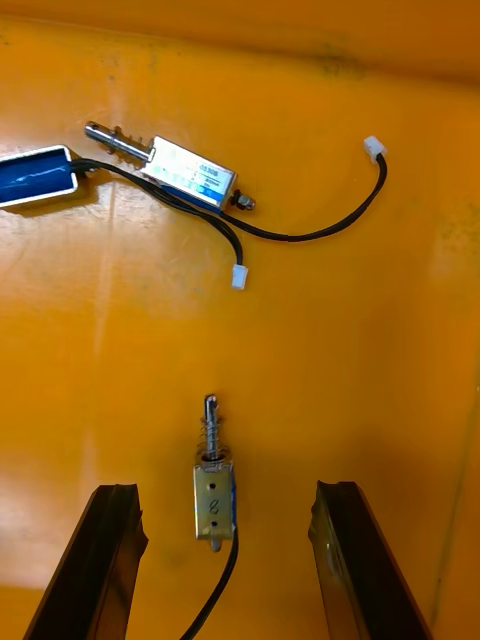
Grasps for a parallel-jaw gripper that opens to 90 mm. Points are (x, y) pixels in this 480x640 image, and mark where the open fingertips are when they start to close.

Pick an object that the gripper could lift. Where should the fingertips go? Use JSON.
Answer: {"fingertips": [[165, 461], [262, 457]]}

